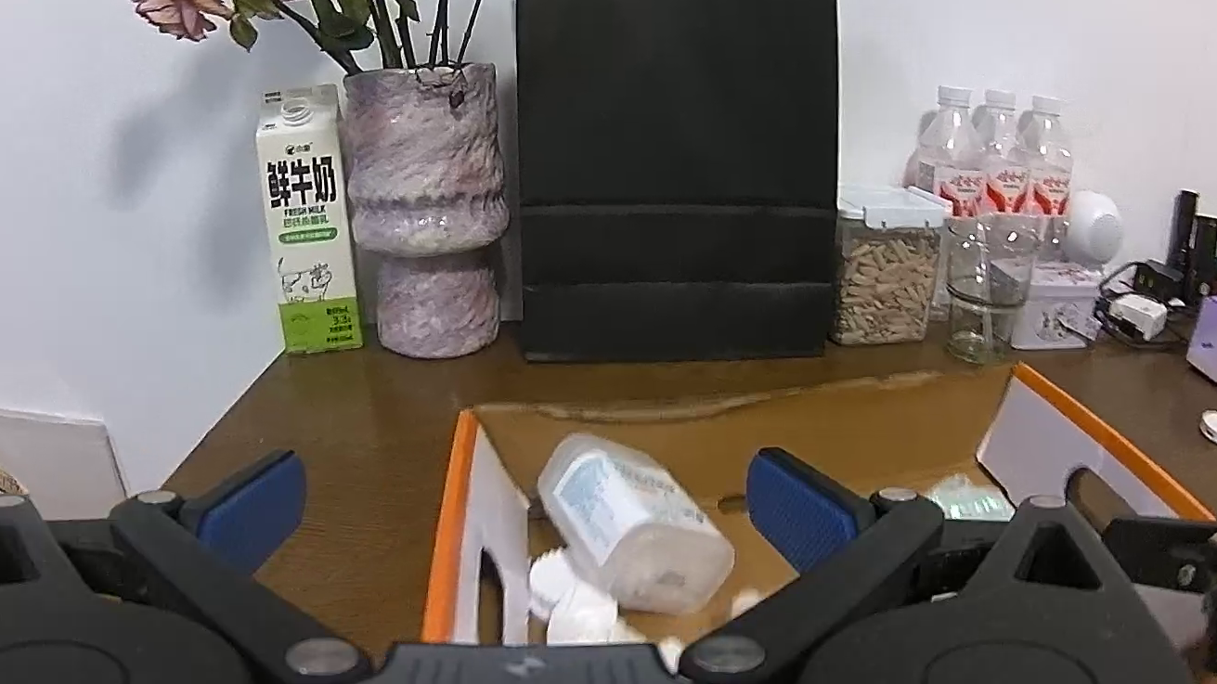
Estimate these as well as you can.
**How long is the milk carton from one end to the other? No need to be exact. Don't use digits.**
twenty-four centimetres

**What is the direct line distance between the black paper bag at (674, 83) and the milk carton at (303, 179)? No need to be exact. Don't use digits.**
thirty-two centimetres

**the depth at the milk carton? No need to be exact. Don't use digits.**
fifty-eight centimetres

